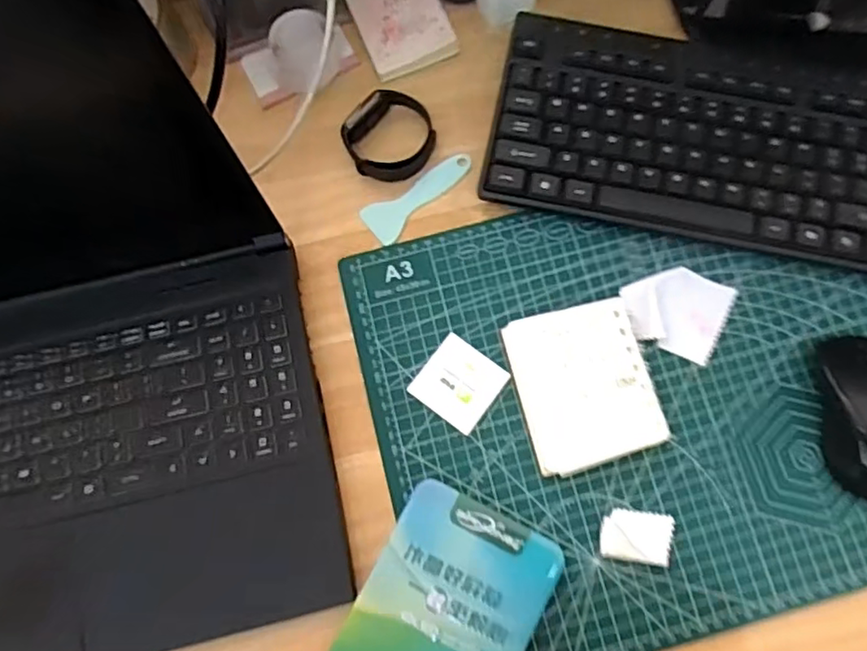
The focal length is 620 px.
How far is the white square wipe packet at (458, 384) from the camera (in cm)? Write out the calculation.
Endpoints: (427, 359), (491, 406)
Physical size ~ 5.2 cm
Apparent size = sqrt((491 - 427)**2 + (406 - 359)**2) = 79 px
Depth = focal length * physical size / apparent size = 620 * 5.2 / 79 = 40.8 cm
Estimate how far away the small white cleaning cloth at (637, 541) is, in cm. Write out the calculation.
Endpoints: (599, 531), (672, 542)
Physical size ~ 4.6 cm
Apparent size = sqrt((672 - 599)**2 + (542 - 531)**2) = 74 px
Depth = focal length * physical size / apparent size = 620 * 4.6 / 74 = 38.5 cm
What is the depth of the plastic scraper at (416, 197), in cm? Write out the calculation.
Endpoints: (365, 226), (472, 162)
Physical size ~ 8.9 cm
Apparent size = sqrt((472 - 365)**2 + (226 - 162)**2) = 125 px
Depth = focal length * physical size / apparent size = 620 * 8.9 / 125 = 44.1 cm
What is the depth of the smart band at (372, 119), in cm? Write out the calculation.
Endpoints: (340, 135), (437, 135)
Physical size ~ 7.0 cm
Apparent size = 437 - 340 = 97 px
Depth = focal length * physical size / apparent size = 620 * 7.0 / 97 = 44.7 cm
